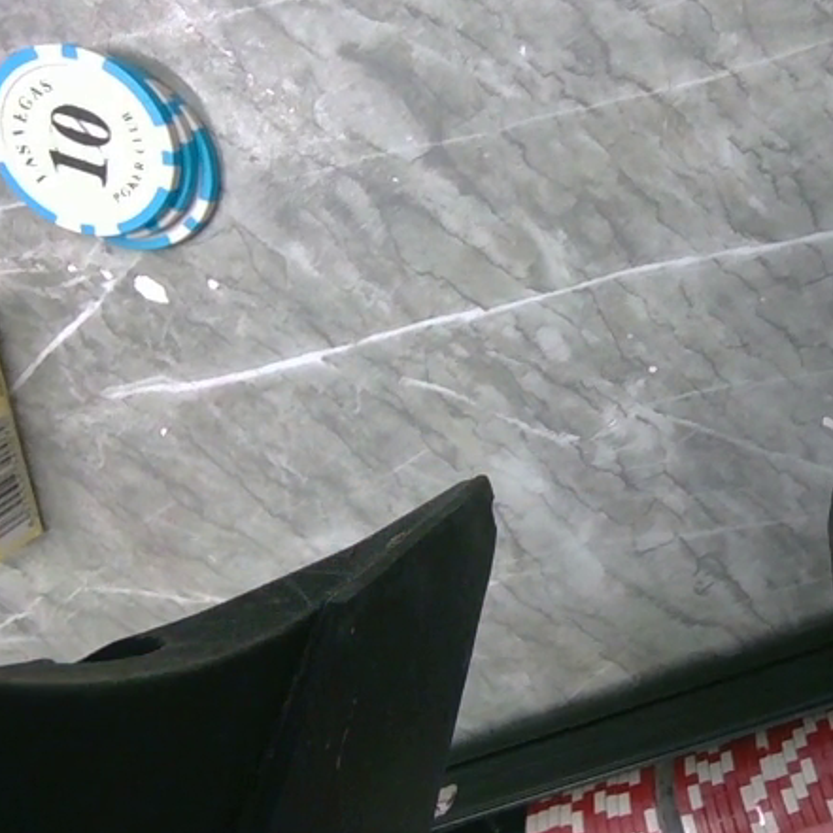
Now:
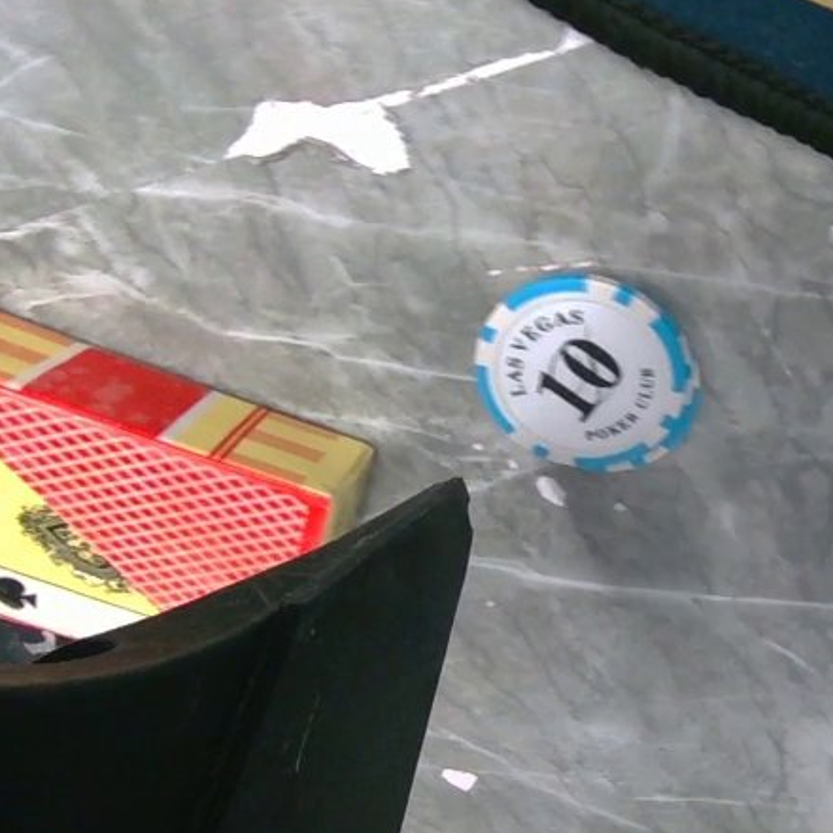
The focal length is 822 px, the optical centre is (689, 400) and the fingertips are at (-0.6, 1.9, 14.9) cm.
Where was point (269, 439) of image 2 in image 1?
out of view
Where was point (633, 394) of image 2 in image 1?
[128, 142]
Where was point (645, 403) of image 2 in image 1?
[140, 147]
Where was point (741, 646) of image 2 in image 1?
[391, 395]
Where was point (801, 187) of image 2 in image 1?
out of view
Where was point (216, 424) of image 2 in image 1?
out of view
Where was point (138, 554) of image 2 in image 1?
out of view
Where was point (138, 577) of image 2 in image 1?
out of view
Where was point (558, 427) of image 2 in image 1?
[90, 201]
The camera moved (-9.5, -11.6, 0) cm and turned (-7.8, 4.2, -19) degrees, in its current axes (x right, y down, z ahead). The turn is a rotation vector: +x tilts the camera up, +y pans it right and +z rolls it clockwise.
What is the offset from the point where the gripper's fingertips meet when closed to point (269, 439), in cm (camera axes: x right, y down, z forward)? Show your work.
In image 1: out of view, so can't triangulate
Depth by eye ≈ 16.4 cm
Right of the camera = (x − centre x) × depth / focal length = (269 − 689) × 16.4 / 822 = -8.4 cm
Down from the camera = (y − centre y) × depth / focal length = (439 − 400) × 16.4 / 822 = 0.8 cm
Offset = (right, down, depth) − fingertips = (-8.4, 0.8, 16.4) − (-0.6, 1.9, 14.9) = (-7.8, -1.1, 1.5) cm
Is that point where the fingertips would close? no
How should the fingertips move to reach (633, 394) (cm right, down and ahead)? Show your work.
In image 1: (128, 142)
Lens distortion: small
Without the rotation = (128, 142) rotated by (7.8, -4.2, 19) degrees = (142, -210)
Disparity in y = -210 − 394 = -604 px
Pixels from centre = -210 − 400 = -610 px
Depth = (focal length × move down − pixels from centre × move ahead) / disparity = (822 × (-11.6) − (-610) × 0) / (-604) = (-9535.2 − 0) / (-604) = -9535.2 / (-604) = 15.8 cm
Right of the camera = (x − centre x) × depth / focal length = (633 − 689) × 15.8 / 822 = -1.1 cm
Down from the camera = (y − centre y) × depth / focal length = (394 − 400) × 15.8 / 822 = -0.1 cm
Offset = (right, down, depth) − fingertips = (-1.1, -0.1, 15.8) − (-0.6, 1.9, 14.9) = (-0.5, -2.0, 0.9) cm
Is that point where the fingertips would close? no
